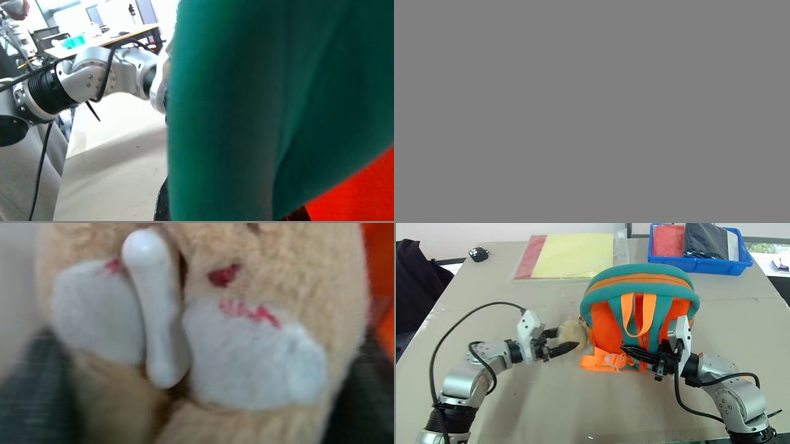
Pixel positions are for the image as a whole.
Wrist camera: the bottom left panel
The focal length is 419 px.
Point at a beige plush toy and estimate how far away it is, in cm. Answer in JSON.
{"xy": [203, 284], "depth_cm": 6.7}
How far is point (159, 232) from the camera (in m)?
0.071
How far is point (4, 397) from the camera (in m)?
0.067
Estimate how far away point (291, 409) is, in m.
0.065
